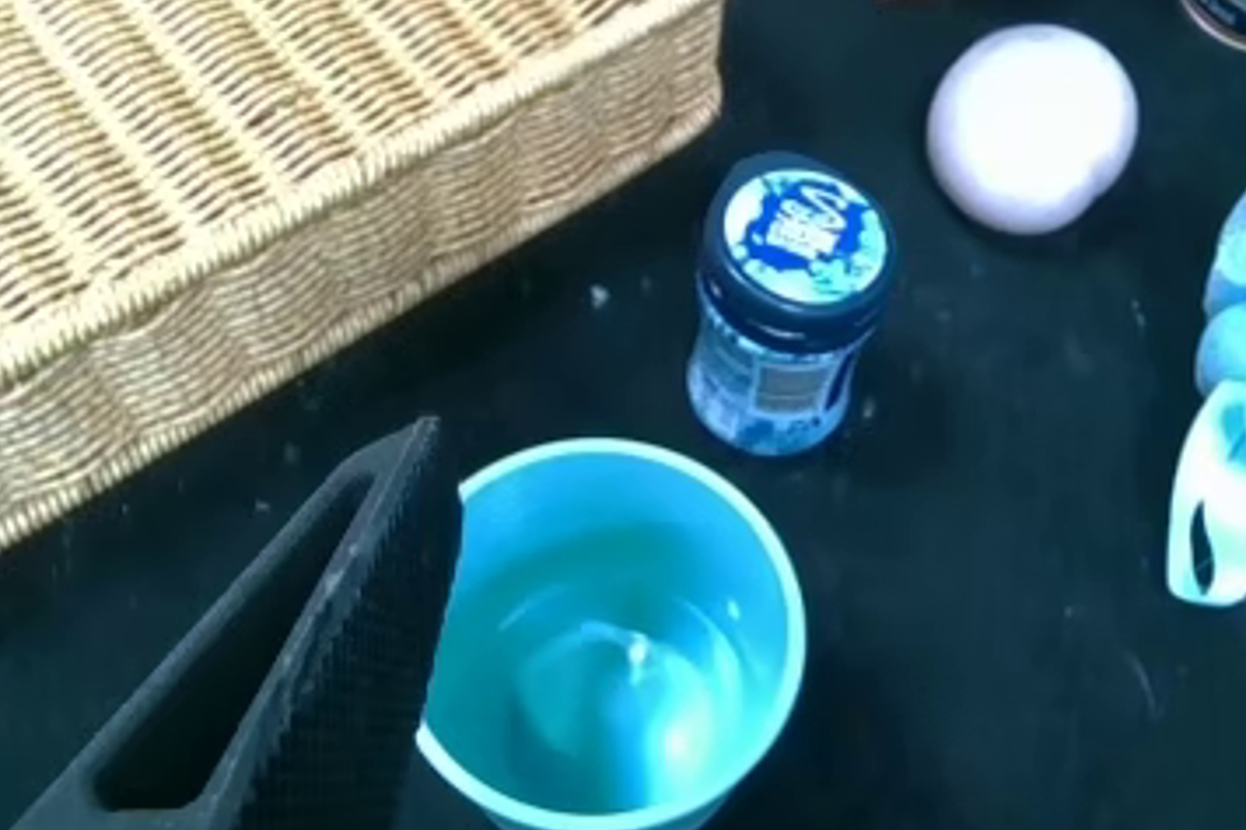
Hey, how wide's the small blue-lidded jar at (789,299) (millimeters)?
Around 45 millimeters.
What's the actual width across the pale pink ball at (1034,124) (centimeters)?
Around 6.8 centimeters.
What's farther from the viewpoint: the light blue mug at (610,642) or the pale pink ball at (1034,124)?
The pale pink ball.
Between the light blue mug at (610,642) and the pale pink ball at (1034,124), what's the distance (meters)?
Around 0.206 meters.
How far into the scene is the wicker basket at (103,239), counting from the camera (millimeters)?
Around 333 millimeters.
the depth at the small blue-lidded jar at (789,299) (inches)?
Around 10.7 inches.
